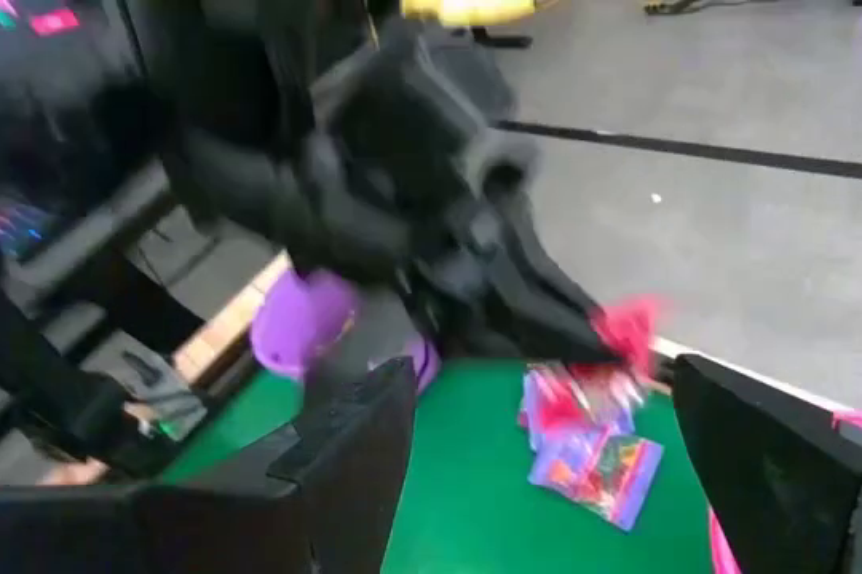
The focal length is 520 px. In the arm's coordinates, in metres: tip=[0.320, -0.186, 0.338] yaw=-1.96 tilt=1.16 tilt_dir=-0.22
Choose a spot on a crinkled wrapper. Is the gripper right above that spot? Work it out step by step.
Crinkled wrapper: pixel (632, 332)
Going straight down, the gripper lands: below the image
Error right in the image ~ 0.013 m
Error up in the image ~ 0.078 m
Image right, in the arm's axes = (cos(yaw), sin(yaw)) = (cos(-1.96), sin(-1.96)) = (-0.379, -0.925)
Image up, in the arm's axes = (-sin(yaw), cos(yaw)) = (0.925, -0.379)
Move = error right * image right + error up * image up = 0.013 * (-0.379, -0.925) + 0.078 * (0.925, -0.379) = (0.067, -0.042) m
New position = tip + move = (0.320, -0.186) + (0.067, -0.042) = (0.387, -0.228) m
Length of the move = sqrt(0.067**2 + (-0.042)**2) = 0.079 m
Lined up (within 0.02 m)? 0.079 >= 0.02, so no
